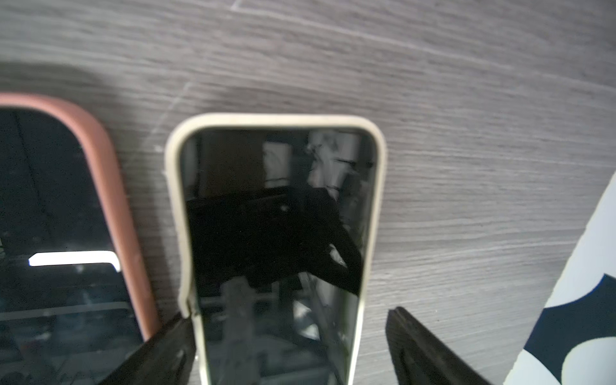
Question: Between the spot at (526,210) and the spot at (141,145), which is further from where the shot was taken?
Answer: the spot at (526,210)

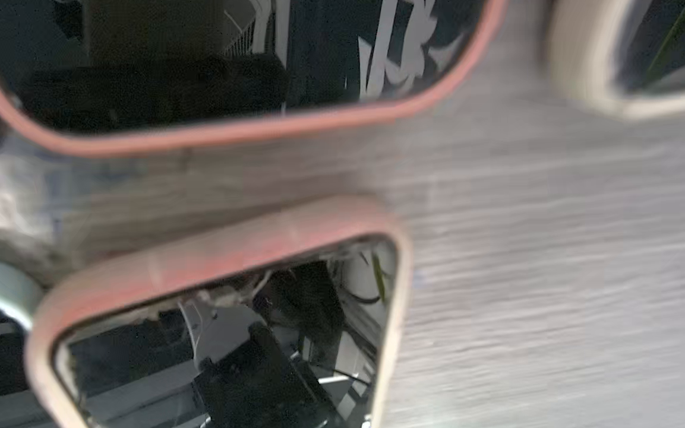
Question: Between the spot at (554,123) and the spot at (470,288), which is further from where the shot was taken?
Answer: the spot at (470,288)

